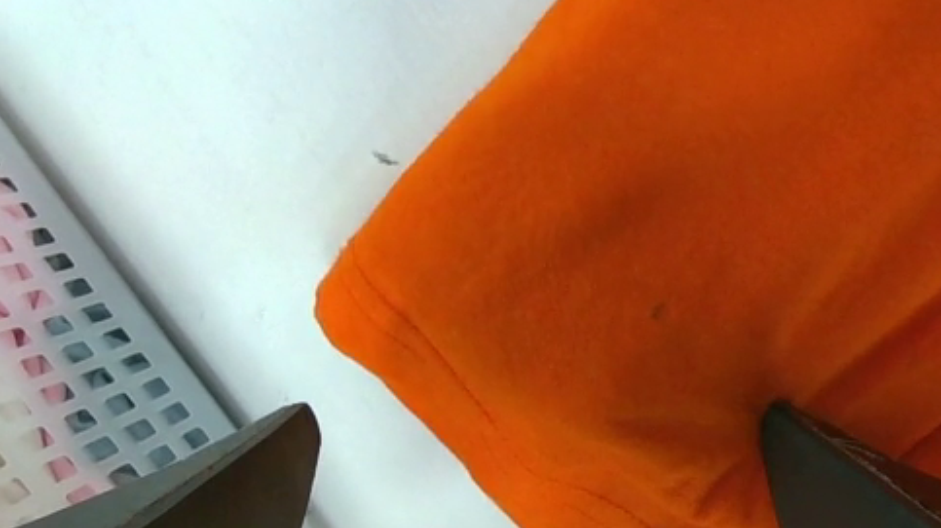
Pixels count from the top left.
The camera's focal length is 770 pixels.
<question>In the wrist camera image, does the orange shirt located at column 795, row 147 need to be moved right or left to be at the white perforated basket located at column 16, row 302? Format: JSON</question>
<answer>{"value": "left"}</answer>
<question>compared to the white perforated basket located at column 16, row 302, is the orange shirt located at column 795, row 147 farther from or closer to the camera? Format: JSON</question>
<answer>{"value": "closer"}</answer>
<question>To land on the white perforated basket located at column 16, row 302, should the orange shirt located at column 795, row 147 move up or down on screen? Format: JSON</question>
<answer>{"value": "down"}</answer>
